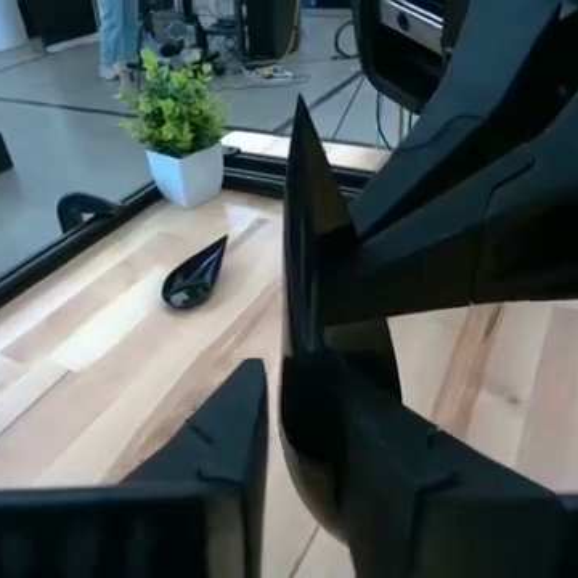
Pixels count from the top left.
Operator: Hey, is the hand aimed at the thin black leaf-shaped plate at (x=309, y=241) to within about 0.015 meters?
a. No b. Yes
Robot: a.
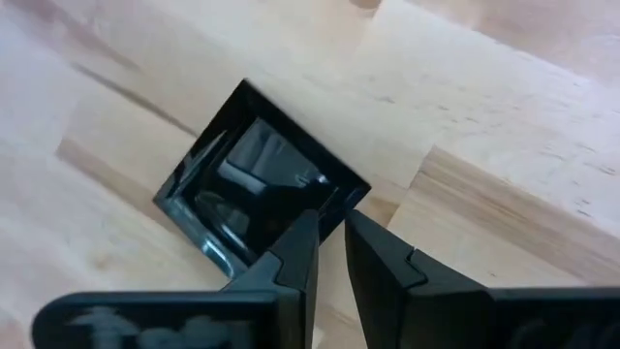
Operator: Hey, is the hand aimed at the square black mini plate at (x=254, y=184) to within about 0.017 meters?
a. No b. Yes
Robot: a.
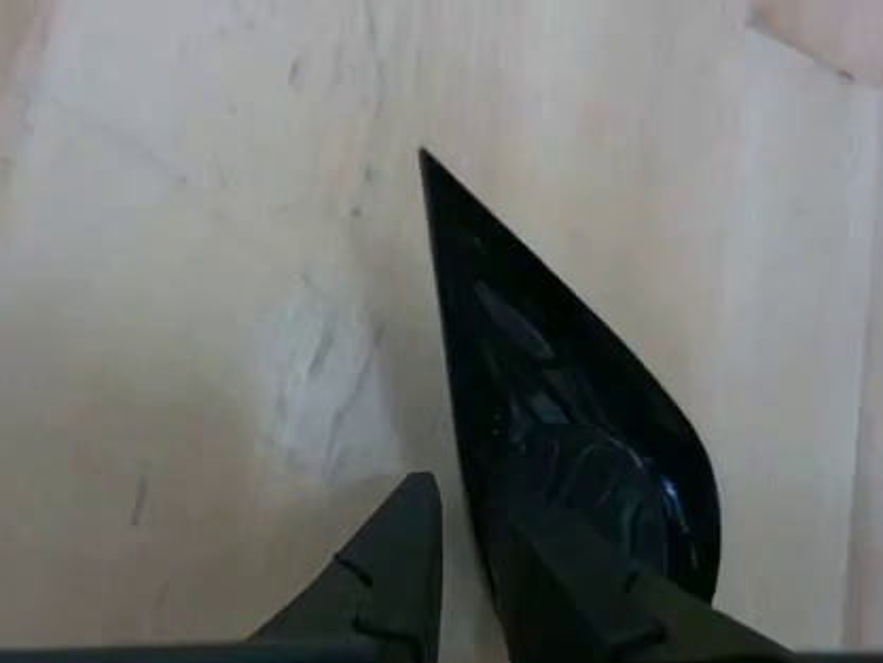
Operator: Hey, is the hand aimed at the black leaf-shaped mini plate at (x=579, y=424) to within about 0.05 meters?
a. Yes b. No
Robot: a.
